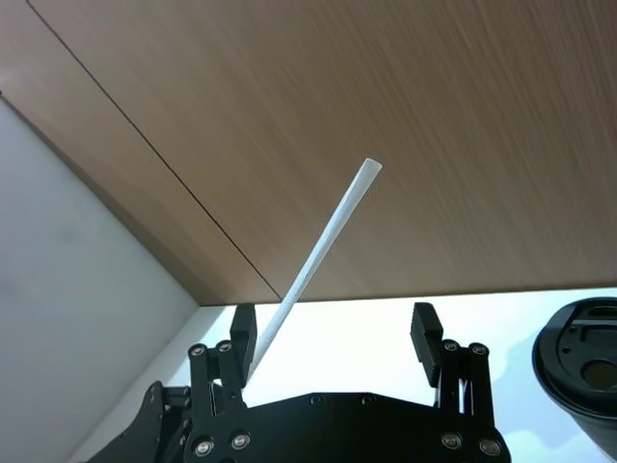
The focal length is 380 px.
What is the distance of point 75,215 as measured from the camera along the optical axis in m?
0.831

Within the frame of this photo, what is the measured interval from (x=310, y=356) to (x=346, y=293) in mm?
118

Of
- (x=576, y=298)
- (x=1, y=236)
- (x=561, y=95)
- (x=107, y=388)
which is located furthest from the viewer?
(x=107, y=388)

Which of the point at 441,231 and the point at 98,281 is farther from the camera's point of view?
the point at 98,281

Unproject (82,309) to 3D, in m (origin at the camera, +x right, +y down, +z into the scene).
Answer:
(-0.501, 0.170, 0.828)

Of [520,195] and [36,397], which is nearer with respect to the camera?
[520,195]

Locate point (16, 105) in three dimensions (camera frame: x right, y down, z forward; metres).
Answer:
(-0.589, -0.254, 0.754)

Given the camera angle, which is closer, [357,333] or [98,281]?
[357,333]

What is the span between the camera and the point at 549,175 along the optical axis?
0.341 m

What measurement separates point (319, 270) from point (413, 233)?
202 mm

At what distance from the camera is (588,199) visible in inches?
13.30

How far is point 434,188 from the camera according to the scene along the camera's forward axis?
1.348 feet

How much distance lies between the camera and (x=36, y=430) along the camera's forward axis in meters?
0.760

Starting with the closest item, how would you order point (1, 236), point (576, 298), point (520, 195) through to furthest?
point (520, 195)
point (576, 298)
point (1, 236)

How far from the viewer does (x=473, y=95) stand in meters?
0.327

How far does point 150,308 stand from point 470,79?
0.864 meters

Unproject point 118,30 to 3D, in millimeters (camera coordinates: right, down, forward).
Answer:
(-246, -258, 481)

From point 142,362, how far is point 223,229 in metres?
0.455

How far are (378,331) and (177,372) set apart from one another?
48.5cm

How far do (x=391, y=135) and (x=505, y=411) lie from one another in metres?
0.288

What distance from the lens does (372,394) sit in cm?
12.2

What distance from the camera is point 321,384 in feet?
1.707

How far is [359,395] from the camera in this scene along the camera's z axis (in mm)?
122
